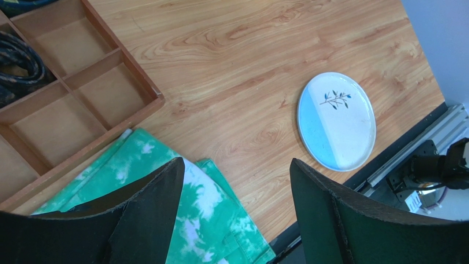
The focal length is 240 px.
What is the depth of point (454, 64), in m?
0.675
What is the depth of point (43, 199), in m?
0.299
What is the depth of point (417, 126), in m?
0.631
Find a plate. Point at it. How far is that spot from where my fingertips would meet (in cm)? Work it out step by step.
Where the fingertips would meet: at (236, 164), depth ≈ 14.9 cm
Plate: at (336, 114), depth ≈ 49.9 cm
Ahead = object depth - fingertip depth = 49.9 - 14.9 = 35.0 cm
Right of the fingertips ≈ 20.8 cm
Down from the fingertips ≈ -6.0 cm
Straight-line distance = √(ahead² + right² + down²) = √(35.0² + 20.8² + (-6.0)²) = 41.2 cm
